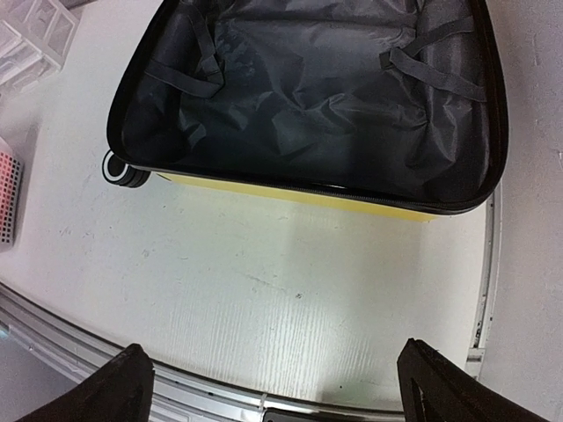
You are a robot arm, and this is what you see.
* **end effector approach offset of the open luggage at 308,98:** 12.5 in
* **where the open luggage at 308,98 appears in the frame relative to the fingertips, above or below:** Above
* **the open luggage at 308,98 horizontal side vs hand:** Right
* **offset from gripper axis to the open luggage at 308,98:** Right 1.6 in and up 2.3 in
